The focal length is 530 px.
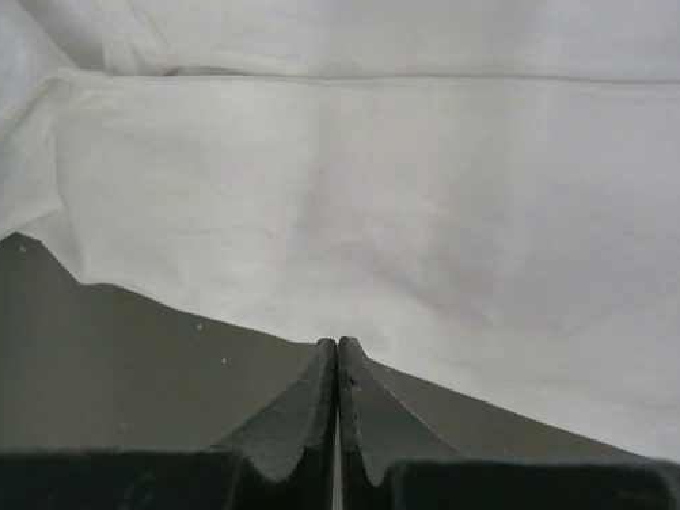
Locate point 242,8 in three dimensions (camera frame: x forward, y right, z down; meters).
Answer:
(0.221, -0.040, -0.101)

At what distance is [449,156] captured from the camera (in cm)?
19.9

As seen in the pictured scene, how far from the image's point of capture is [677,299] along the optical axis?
6.92 inches

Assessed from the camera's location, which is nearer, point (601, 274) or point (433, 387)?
point (601, 274)

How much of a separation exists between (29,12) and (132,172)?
0.093 m

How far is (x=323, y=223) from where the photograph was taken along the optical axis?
0.226 meters

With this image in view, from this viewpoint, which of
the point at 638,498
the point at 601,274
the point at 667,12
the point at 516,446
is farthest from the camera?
the point at 516,446

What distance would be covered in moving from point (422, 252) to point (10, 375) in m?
0.290

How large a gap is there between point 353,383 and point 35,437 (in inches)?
12.93

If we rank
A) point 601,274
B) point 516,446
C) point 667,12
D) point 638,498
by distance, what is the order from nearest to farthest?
point 638,498, point 667,12, point 601,274, point 516,446

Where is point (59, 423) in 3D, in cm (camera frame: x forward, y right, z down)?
(33.3, -17.7, 10.7)

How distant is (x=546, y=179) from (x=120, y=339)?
0.234m

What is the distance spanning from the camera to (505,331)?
203 mm

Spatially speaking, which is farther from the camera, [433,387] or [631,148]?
[433,387]

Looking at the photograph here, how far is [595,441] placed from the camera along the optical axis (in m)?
0.198

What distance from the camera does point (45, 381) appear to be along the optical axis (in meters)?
0.329

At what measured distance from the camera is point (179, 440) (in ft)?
0.955

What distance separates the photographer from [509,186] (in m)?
0.192

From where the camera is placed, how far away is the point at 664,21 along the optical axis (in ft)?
0.536

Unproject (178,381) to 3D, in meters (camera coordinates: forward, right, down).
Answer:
(0.282, -0.086, 0.068)

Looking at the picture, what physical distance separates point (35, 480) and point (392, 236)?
7.40 inches

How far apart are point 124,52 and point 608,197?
0.215 meters

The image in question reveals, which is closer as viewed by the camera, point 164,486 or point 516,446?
point 164,486
